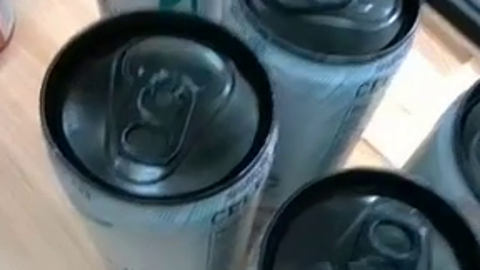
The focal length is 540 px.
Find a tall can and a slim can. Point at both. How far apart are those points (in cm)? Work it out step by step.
Tall can: pixel (157, 104), depth ≈ 12.4 cm
Slim can: pixel (324, 2), depth ≈ 14.8 cm
Offset across the image ≈ 5.1 cm
Depth offset = 14.8 - 12.4 = 2.4 cm
Total distance = √(offset across the image² + depth offset²) = √(5.1² + 2.4²) = 5.6 cm
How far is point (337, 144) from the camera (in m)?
0.181
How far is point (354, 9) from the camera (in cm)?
14.9
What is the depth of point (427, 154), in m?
0.147
